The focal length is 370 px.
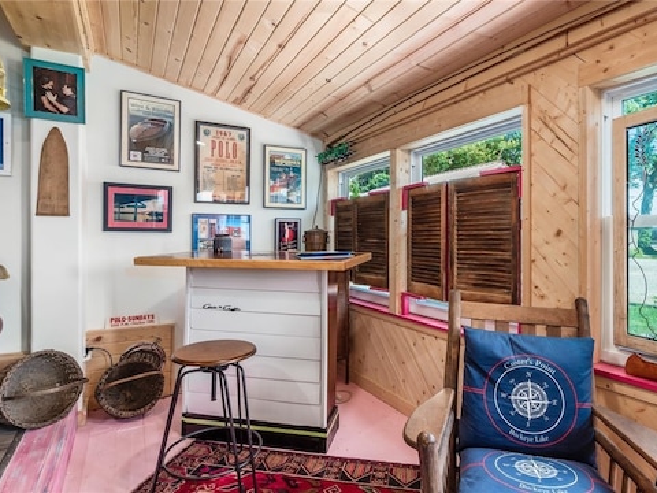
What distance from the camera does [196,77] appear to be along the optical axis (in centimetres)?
301

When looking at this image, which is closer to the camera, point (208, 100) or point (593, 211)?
point (593, 211)

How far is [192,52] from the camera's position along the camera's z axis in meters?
2.60

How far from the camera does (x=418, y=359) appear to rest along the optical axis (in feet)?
8.26

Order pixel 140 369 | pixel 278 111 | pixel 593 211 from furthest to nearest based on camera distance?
pixel 278 111, pixel 140 369, pixel 593 211

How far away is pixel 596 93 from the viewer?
1.54m

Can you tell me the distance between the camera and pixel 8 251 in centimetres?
259

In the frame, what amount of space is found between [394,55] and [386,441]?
93.3 inches

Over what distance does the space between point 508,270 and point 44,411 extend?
276 centimetres

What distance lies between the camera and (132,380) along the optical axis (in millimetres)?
2681

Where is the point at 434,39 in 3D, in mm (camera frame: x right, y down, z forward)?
(575, -1109, 1898)

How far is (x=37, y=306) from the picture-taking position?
2.57 metres

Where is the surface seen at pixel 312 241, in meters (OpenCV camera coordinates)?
(-0.11, -0.04, 2.91)

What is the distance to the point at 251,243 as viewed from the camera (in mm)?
3535

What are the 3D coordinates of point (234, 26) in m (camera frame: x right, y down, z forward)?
(-0.52, -1.25, 2.16)

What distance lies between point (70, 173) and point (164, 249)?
0.85 meters

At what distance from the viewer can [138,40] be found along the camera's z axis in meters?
2.62

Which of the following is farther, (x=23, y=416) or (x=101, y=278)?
(x=101, y=278)

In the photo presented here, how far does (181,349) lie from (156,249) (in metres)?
1.55

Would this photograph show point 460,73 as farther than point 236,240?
No

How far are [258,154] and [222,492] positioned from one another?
2.65 metres

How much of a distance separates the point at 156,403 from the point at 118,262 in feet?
3.67

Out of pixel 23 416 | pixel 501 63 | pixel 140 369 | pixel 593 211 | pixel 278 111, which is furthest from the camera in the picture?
pixel 278 111
